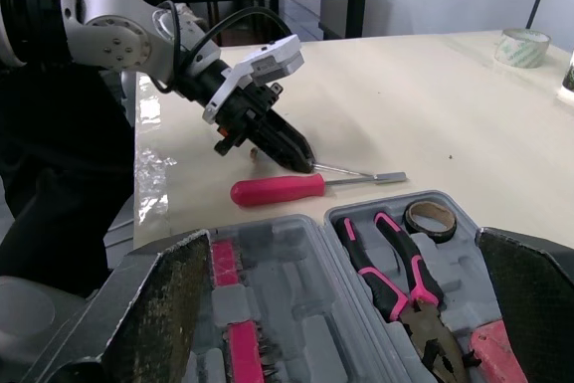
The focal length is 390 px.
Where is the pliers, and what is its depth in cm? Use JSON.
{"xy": [416, 309], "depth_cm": 25.4}
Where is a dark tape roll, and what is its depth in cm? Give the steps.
Location: (431, 210)
Endpoints: (406, 211), (455, 230)
Span in pixels = √((455 − 406)² + (230 − 211)²) = 53 px
Actual span ≈ 4.1 cm
Depth = focal length × actual span / span in pixels = 390 × 4.1 / 53 = 30.2 cm
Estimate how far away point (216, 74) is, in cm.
35.7
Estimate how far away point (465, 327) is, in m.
0.246
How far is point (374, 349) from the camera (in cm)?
23.4
